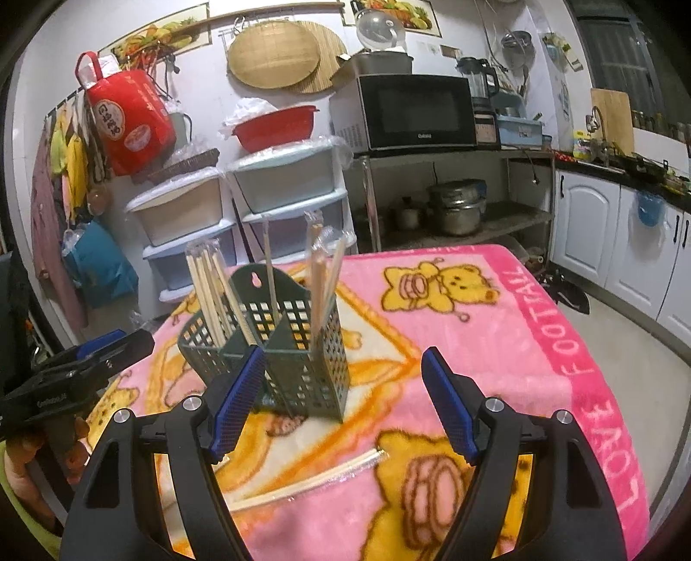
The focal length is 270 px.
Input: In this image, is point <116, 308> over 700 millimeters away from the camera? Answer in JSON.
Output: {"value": true}
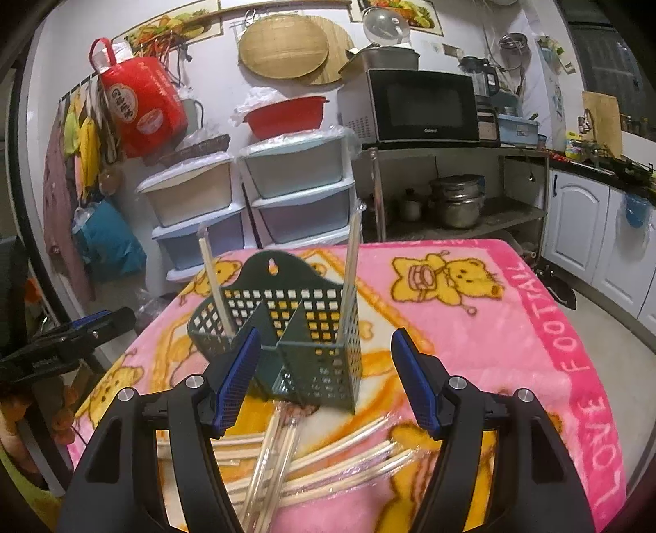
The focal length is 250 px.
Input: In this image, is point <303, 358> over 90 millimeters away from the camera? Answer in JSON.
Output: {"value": true}
